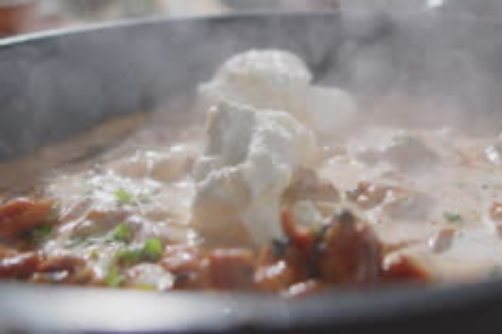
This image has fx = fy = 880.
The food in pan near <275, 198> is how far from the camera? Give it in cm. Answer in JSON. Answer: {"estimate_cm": 25.1}
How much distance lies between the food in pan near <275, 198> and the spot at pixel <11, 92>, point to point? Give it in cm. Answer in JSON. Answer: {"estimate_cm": 11.8}
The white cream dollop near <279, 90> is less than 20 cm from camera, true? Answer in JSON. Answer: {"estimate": false}
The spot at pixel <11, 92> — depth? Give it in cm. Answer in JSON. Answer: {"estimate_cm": 31.1}
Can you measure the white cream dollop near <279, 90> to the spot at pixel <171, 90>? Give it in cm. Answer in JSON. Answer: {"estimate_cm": 7.3}
